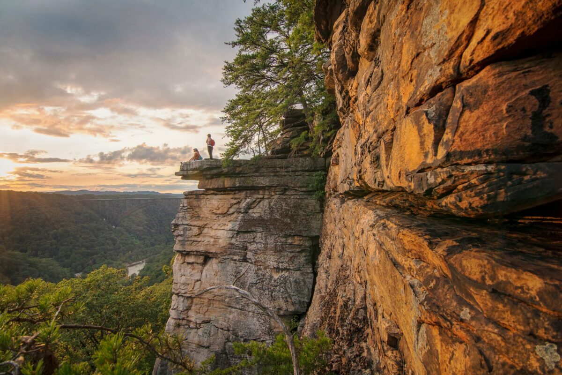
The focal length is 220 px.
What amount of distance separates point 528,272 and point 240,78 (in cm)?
1171

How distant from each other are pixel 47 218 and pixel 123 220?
18821mm

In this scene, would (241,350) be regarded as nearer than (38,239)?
Yes

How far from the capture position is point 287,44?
9.12 meters

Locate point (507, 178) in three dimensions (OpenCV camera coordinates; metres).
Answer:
(1.78, -0.07, 1.73)

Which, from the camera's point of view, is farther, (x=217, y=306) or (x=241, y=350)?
(x=217, y=306)

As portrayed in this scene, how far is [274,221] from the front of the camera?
10.8 m

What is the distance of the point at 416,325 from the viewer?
215 cm

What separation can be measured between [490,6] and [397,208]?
105 inches

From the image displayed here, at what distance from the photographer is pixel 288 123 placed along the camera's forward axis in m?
11.9

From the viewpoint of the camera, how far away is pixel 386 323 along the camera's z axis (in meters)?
2.88

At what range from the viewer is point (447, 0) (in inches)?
83.5

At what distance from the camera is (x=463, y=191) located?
203 cm

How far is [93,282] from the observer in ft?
45.4

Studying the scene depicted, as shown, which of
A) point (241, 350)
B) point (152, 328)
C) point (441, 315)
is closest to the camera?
point (441, 315)

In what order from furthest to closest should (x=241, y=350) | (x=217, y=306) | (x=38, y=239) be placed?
(x=38, y=239) → (x=217, y=306) → (x=241, y=350)

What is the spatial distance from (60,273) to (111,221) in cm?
3132

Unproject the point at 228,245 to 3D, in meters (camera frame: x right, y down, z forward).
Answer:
(-2.71, 3.00, 11.34)

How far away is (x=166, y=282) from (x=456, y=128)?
96.3ft

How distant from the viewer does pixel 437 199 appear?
250cm

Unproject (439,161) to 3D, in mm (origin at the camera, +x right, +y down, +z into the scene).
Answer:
(1576, -259, 2201)

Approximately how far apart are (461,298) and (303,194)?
888cm
